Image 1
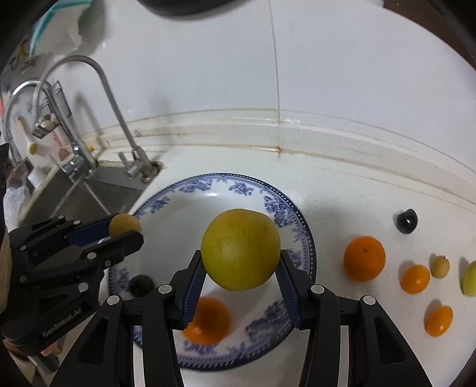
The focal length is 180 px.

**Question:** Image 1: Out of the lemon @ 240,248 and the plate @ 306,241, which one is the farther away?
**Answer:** That's the plate.

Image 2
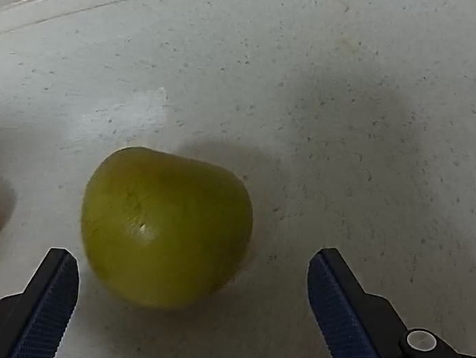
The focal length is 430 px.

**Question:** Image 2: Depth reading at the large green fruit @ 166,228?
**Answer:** Depth: 3.9 inches.

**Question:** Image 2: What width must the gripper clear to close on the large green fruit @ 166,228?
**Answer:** Something like 1.8 inches.

